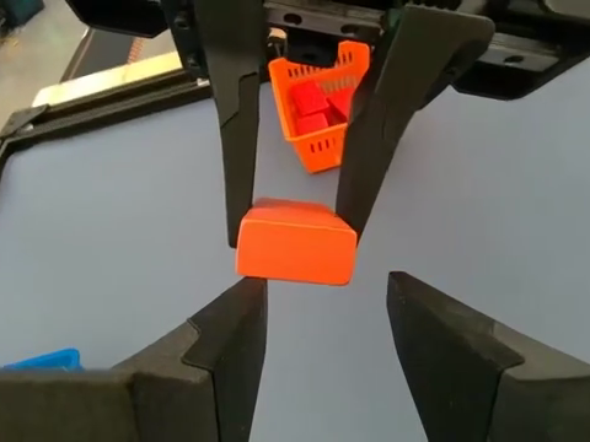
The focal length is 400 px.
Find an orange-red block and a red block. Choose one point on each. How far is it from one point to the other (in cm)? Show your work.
Orange-red block: at (298, 241), depth ≈ 10.6 cm
Red block: at (306, 92), depth ≈ 44.7 cm
Difference across the image ≈ 15.4 cm
Depth difference = 44.7 − 10.6 = 34.1 cm
Distance = √(difference across the image² + depth difference²) = √(15.4² + 34.1²) = 37.4 cm
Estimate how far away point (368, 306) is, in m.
0.30
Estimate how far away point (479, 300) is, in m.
0.28
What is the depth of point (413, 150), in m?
0.39
